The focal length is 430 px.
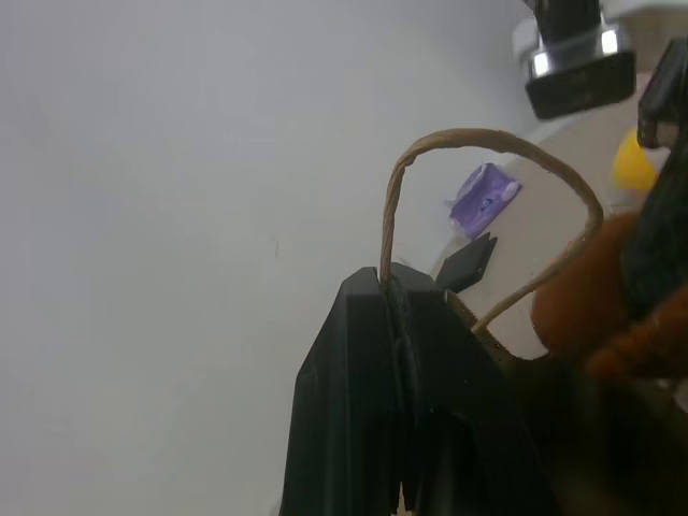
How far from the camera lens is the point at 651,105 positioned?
0.16 meters

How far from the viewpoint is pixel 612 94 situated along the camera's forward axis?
0.18 meters

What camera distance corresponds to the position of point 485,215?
0.67 m

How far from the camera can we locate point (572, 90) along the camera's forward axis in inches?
7.32

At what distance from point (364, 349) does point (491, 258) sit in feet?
1.78

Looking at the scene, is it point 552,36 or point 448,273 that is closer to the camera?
point 552,36

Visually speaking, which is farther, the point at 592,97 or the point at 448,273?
the point at 448,273

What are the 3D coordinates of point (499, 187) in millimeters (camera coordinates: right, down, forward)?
(249, -116, 676)

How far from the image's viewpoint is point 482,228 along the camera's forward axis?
0.67 m

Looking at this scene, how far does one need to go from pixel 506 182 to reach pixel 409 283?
0.65 meters

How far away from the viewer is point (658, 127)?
163 millimetres

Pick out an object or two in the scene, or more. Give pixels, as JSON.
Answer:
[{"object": "cord handle", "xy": [484, 139]}]

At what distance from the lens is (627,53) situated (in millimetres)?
170

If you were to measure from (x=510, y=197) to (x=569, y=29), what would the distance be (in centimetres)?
51.2

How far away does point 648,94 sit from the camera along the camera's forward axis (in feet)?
0.53

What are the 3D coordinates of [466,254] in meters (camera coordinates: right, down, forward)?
(0.177, -0.008, 0.616)

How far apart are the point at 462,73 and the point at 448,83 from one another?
5.1 cm
